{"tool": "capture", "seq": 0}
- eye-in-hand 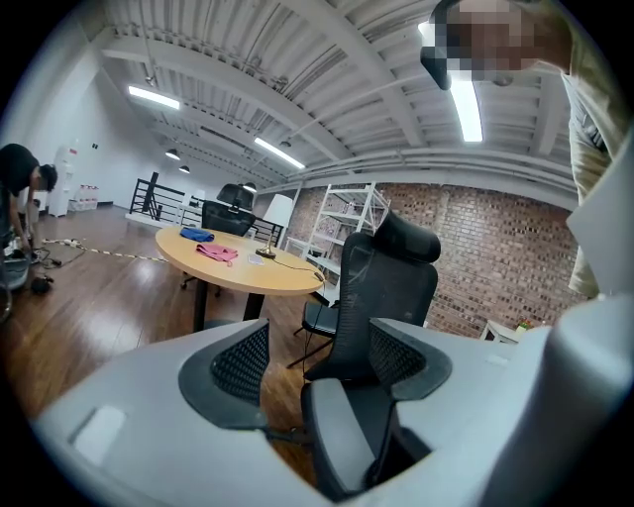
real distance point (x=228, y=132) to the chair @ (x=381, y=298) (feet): 14.3
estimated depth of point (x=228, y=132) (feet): 8.7
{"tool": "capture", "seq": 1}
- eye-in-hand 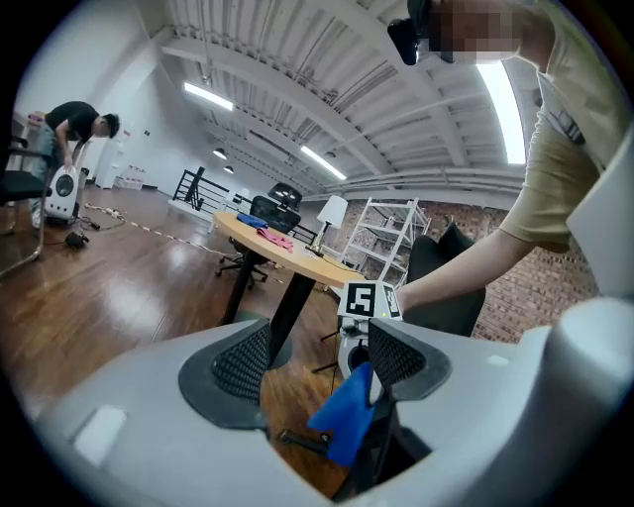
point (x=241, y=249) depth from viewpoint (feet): 4.6
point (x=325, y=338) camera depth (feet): 4.1
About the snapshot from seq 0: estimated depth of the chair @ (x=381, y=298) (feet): 1.6
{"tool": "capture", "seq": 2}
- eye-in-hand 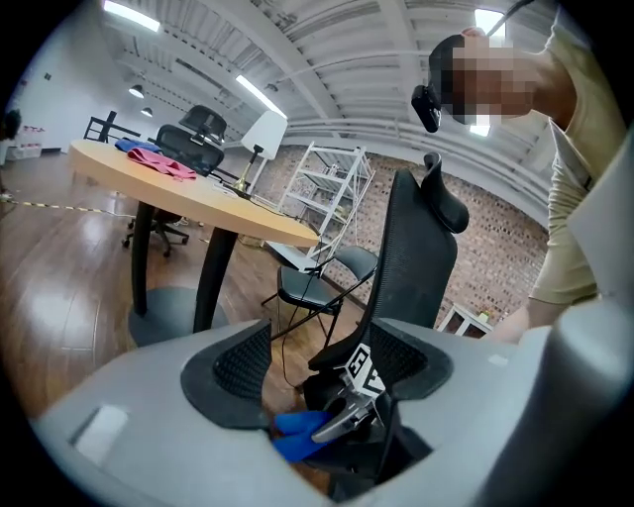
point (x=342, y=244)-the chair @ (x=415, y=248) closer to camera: chair @ (x=415, y=248)
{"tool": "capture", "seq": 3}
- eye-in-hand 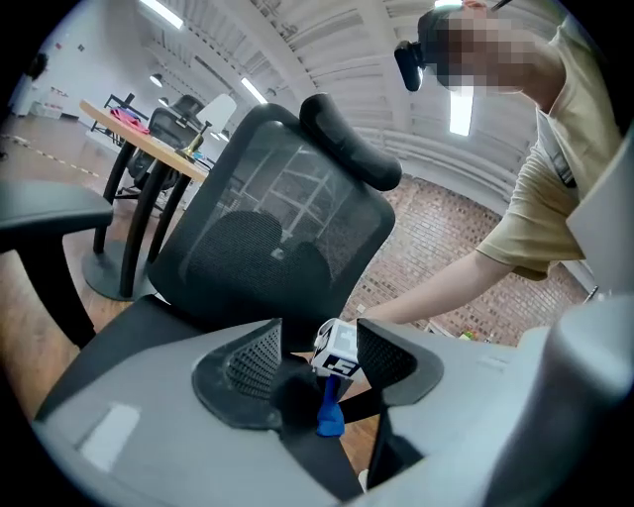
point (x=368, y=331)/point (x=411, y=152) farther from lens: point (x=411, y=152)
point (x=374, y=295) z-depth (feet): 5.5
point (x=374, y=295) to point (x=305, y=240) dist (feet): 5.3
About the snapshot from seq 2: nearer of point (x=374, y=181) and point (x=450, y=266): point (x=450, y=266)
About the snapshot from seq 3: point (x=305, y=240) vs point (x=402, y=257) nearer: point (x=305, y=240)
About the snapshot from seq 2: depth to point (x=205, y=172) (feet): 2.8
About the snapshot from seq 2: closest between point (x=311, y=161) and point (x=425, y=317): point (x=425, y=317)
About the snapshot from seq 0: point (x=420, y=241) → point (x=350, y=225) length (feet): 7.7
